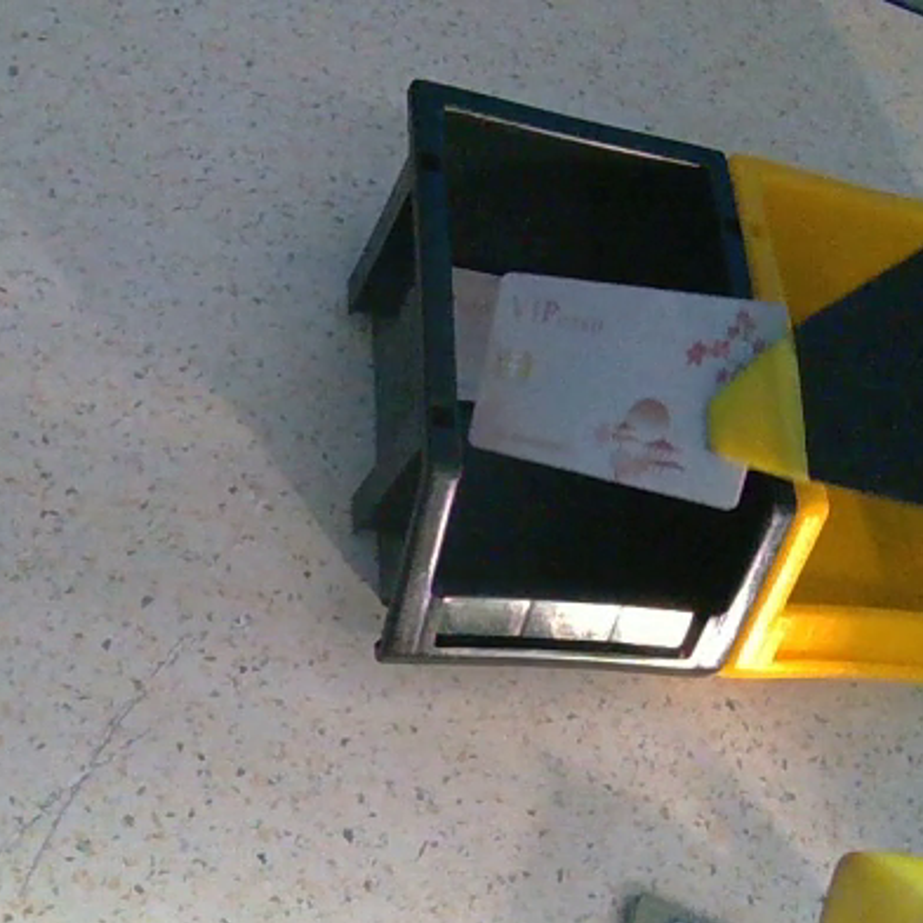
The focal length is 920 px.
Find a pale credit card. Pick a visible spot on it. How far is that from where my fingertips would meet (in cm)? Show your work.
Where the fingertips would meet: pixel (365, 900), depth ≈ 9.3 cm
Pale credit card: pixel (601, 370), depth ≈ 27.1 cm
Ahead = object depth - fingertip depth = 27.1 - 9.3 = 17.8 cm
Right of the fingertips ≈ 7.2 cm
Down from the fingertips ≈ -9.1 cm
Straight-line distance = √(ahead² + right² + down²) = √(17.8² + 7.2² + (-9.1)²) = 21.2 cm
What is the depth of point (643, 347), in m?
0.263
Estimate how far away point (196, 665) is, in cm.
29.0
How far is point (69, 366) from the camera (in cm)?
31.3
